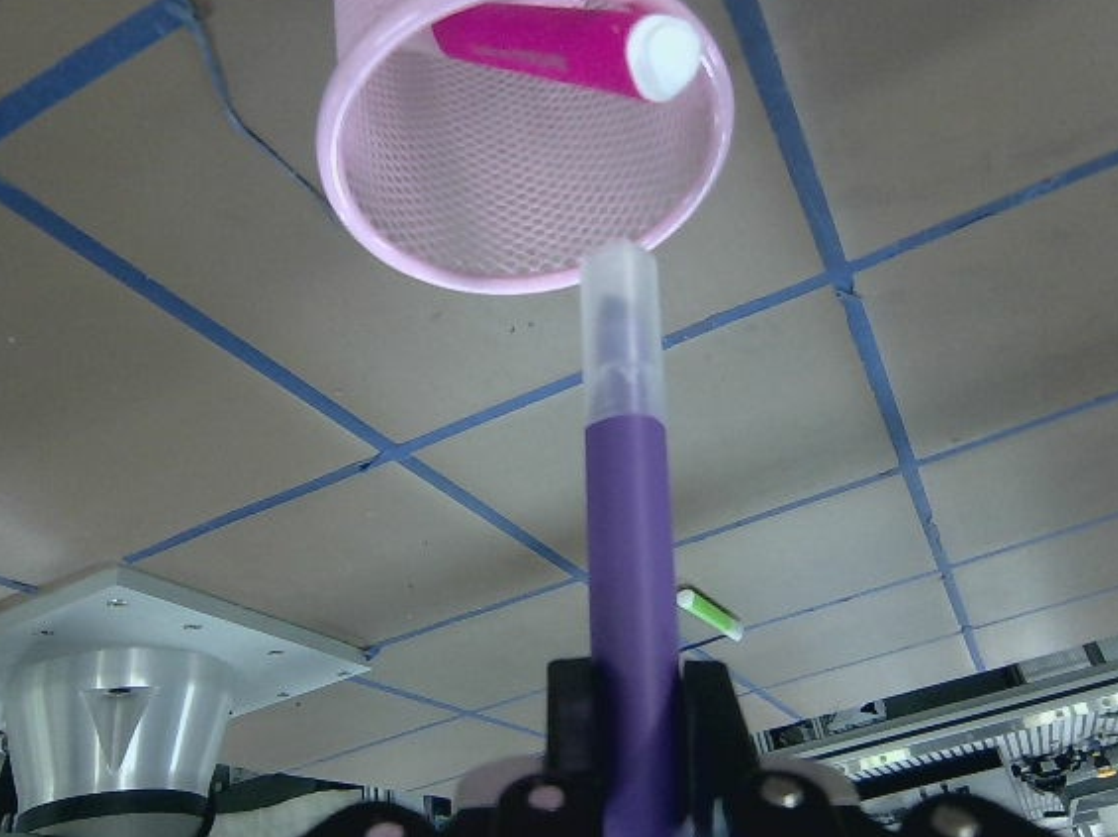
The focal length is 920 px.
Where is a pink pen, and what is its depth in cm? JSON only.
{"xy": [632, 54], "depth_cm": 16.1}
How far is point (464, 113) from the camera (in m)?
0.249
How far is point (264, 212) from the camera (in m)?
0.329
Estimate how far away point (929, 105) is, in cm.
33.9
